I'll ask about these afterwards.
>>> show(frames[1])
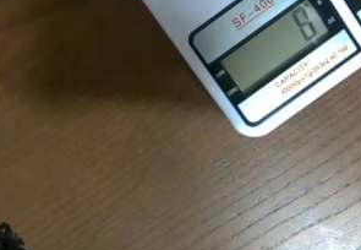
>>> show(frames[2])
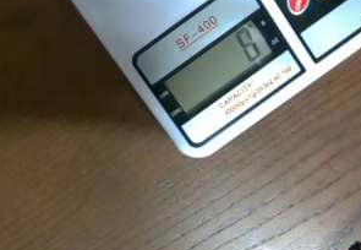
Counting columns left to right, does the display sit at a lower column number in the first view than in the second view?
no

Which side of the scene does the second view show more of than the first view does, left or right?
right

